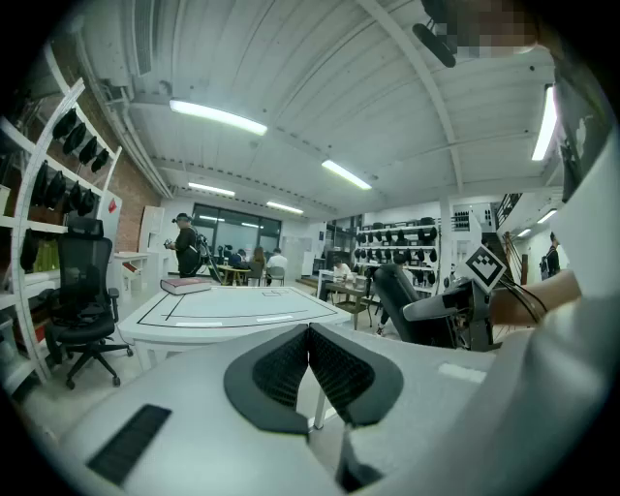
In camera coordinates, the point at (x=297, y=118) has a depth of one hundred sixty-one centimetres.
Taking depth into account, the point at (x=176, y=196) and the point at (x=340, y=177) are five hundred twenty centimetres apart.
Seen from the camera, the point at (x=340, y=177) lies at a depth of three hundred eight centimetres.
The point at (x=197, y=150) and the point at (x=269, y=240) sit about three hundred ninety-two centimetres from each other.
